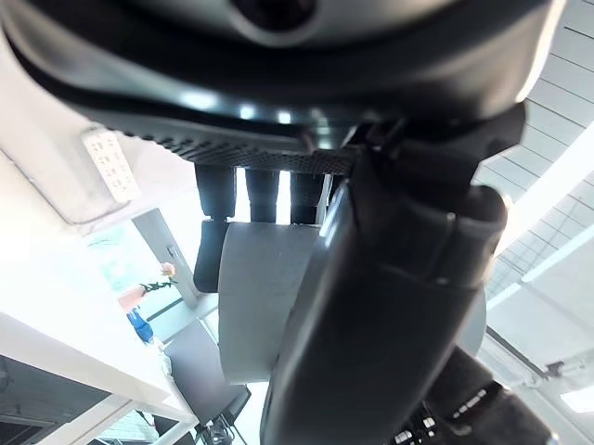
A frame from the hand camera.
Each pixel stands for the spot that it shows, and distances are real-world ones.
the spot at pixel (408, 413) ↔ the spot at pixel (165, 17) distance = 9 cm.
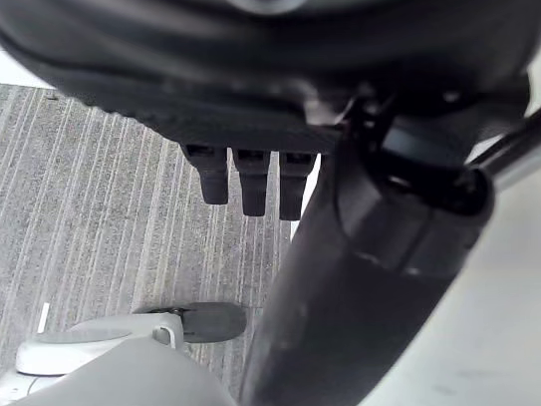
the spot at pixel (266, 226) ↔ the spot at pixel (244, 314) distance = 18 cm.
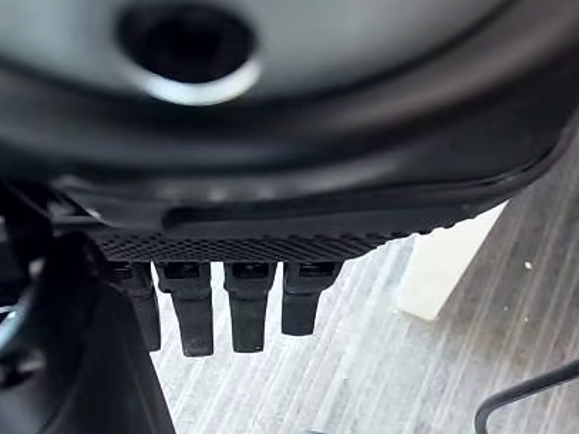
the spot at pixel (191, 242) ↔ the spot at pixel (482, 370) distance = 62 cm.
